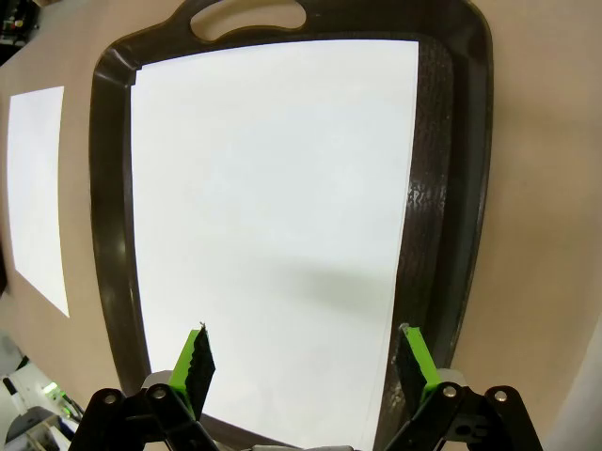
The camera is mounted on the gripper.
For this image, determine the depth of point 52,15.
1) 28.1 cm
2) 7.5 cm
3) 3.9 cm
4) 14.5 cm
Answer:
1
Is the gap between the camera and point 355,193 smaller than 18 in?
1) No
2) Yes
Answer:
2
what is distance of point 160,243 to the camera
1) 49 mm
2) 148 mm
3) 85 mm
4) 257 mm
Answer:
4
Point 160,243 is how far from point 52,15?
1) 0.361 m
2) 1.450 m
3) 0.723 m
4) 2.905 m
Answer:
1
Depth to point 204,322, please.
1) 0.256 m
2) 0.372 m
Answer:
1
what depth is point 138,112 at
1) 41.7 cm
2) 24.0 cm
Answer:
2
